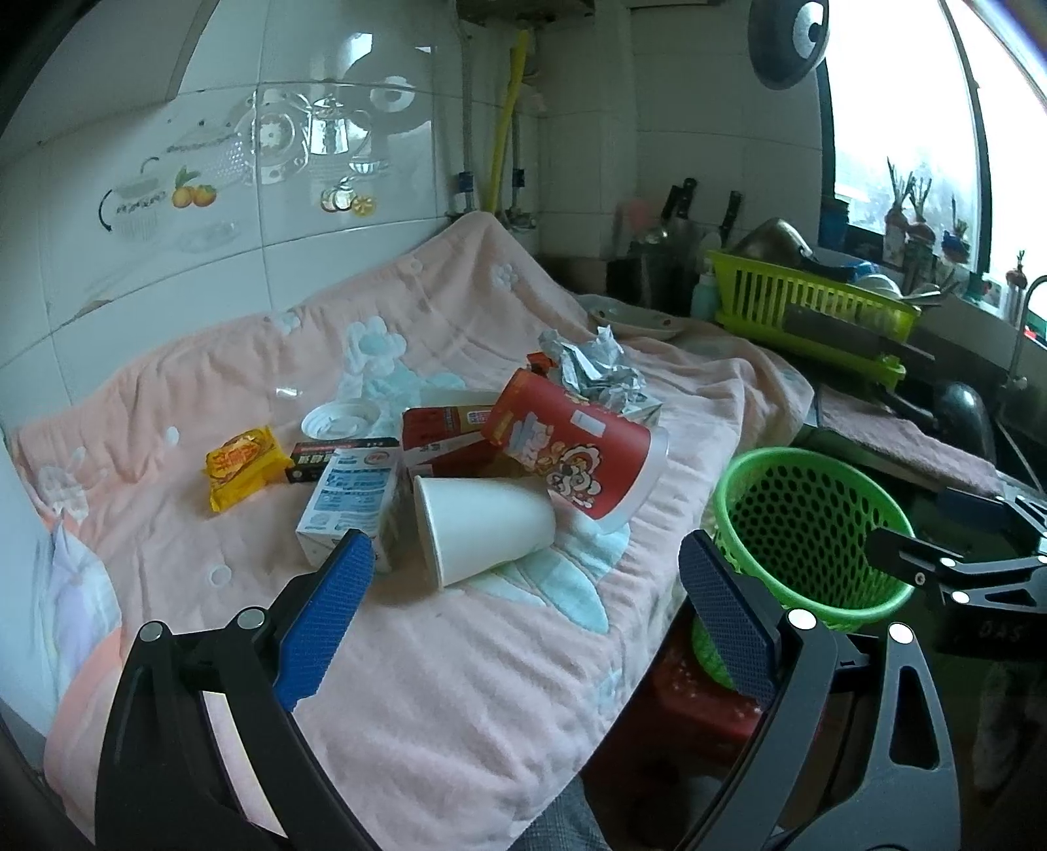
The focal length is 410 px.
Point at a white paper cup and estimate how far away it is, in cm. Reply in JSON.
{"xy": [481, 527], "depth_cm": 24.1}
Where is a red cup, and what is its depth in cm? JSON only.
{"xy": [576, 452], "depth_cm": 25.7}
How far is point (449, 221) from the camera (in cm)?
67.5
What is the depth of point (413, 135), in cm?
53.9
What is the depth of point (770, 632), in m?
0.063
